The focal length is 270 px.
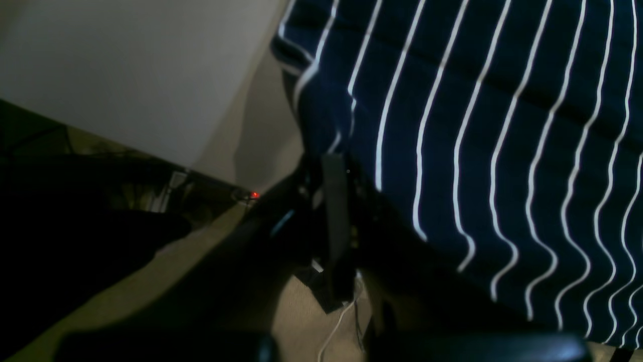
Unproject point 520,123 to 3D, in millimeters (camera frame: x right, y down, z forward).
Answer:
(131, -41, 183)

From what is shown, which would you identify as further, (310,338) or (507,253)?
(310,338)

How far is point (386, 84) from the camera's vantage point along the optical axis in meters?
0.17

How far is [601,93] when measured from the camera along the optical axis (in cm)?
18.3

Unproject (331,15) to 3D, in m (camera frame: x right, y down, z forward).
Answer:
(0.003, -0.103, 0.166)

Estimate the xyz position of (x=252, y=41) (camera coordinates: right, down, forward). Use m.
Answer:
(-0.048, -0.091, 0.175)

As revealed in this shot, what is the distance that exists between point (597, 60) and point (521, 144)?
7.9cm

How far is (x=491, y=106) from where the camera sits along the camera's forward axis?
180mm

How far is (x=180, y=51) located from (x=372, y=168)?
146mm

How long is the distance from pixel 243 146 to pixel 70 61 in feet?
0.43

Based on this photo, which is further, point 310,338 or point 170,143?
point 310,338

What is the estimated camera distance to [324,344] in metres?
0.95

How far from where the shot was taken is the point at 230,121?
17.8 cm

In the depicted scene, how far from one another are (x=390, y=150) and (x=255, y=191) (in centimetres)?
9.1

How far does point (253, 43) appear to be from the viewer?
175 millimetres

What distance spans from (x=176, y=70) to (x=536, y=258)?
10.72 inches

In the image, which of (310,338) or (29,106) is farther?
(310,338)

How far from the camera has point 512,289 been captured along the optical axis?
18.5 centimetres

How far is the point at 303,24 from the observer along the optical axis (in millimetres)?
167

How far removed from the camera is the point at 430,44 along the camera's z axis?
17.1 cm
